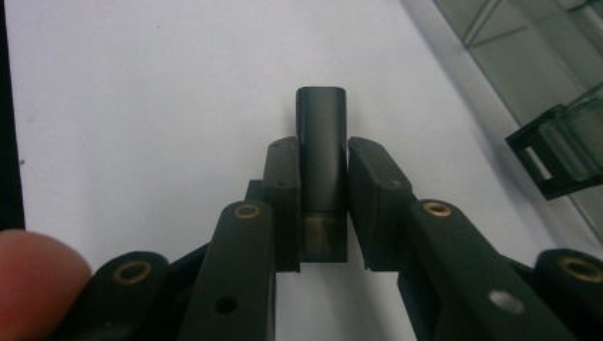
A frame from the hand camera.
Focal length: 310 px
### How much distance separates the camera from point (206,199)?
around 12.0 cm

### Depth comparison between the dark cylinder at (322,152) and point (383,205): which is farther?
the dark cylinder at (322,152)

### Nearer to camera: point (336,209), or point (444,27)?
point (336,209)

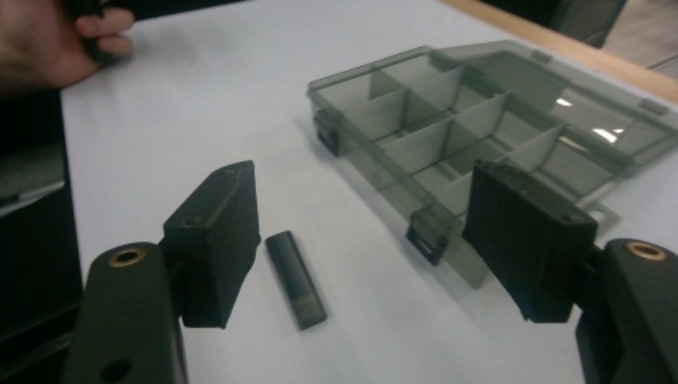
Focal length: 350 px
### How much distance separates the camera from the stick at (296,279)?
around 19.9 cm

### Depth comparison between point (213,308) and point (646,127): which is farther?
point (646,127)

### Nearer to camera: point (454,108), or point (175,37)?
point (454,108)

